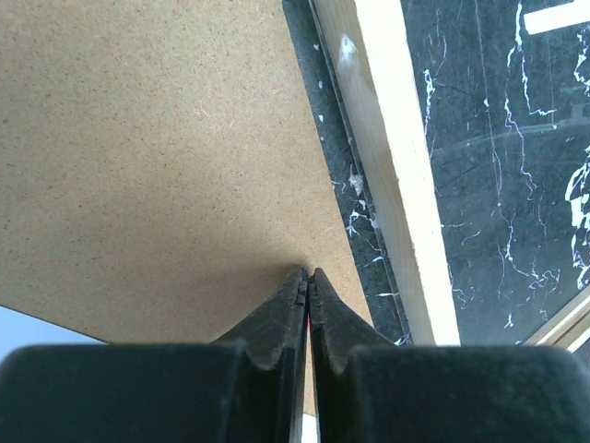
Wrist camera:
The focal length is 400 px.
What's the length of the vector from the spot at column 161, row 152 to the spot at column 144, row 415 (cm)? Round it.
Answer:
~9 centimetres
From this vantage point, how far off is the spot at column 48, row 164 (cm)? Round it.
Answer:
~10 centimetres
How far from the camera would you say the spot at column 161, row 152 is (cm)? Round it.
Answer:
~11 centimetres
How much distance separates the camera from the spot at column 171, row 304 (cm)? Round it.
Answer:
~13 centimetres
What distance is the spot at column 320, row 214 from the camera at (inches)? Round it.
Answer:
~6 inches
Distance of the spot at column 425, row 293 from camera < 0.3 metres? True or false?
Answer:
True
